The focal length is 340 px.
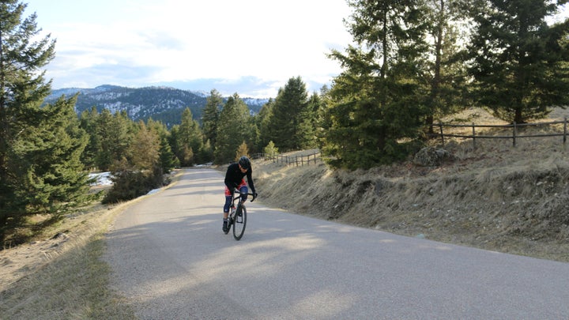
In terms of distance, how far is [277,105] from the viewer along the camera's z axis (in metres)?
57.7

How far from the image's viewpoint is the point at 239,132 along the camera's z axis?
68.1m

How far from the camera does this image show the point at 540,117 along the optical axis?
16.4 metres

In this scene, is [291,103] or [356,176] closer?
[356,176]

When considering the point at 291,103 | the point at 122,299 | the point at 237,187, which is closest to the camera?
the point at 122,299

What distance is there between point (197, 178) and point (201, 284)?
139 ft

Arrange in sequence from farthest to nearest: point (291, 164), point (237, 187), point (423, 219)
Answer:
1. point (291, 164)
2. point (423, 219)
3. point (237, 187)

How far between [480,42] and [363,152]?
26.3 feet

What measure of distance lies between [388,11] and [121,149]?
6306 centimetres

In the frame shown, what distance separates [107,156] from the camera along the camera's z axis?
69562mm

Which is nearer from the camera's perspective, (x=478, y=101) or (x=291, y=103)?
(x=478, y=101)

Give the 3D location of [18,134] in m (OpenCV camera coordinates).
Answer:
(-14.60, -1.39, 18.86)

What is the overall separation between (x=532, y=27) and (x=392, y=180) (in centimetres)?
1040

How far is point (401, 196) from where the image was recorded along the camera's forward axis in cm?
1269

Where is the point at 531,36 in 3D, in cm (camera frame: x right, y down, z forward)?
(1093, -546, 1521)

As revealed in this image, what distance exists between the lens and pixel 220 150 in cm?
7081

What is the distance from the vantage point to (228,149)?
2643 inches

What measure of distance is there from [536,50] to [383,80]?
6952mm

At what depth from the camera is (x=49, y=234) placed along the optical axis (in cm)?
1936

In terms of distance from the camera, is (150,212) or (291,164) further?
(291,164)

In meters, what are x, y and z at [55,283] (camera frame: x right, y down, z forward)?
(-4.48, 2.41, 6.72)

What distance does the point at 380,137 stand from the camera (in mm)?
16109

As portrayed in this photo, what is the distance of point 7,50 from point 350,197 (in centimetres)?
1994
